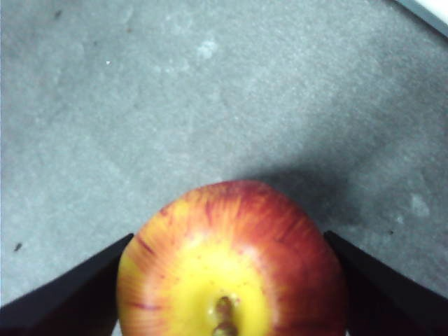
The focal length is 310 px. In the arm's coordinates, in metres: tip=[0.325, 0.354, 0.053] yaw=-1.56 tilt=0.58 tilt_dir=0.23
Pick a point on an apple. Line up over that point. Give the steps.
Apple: pixel (231, 260)
Going straight down, the gripper lands at: (232, 242)
Gap right in the image ≈ 0.005 m
Gap up in the image ≈ -0.002 m
Image right, in the arm's axes = (cos(yaw), sin(yaw)) = (cos(-1.56), sin(-1.56)) = (0.011, -1.000)
Image up, in the arm's axes = (-sin(yaw), cos(yaw)) = (1.000, 0.011)
Move = gap right × image right + gap up × image up = 0.005 × (0.011, -1.000) + (-0.002) × (1.000, 0.011) = (-0.002, -0.005) m
Target = tip + move = (0.325, 0.354) + (-0.002, -0.005) = (0.323, 0.349) m
Distance to move = √((-0.002)² + (-0.005)²) = 0.005 m
Lined up already (within 0.02 m)? 0.005 < 0.02, so yes
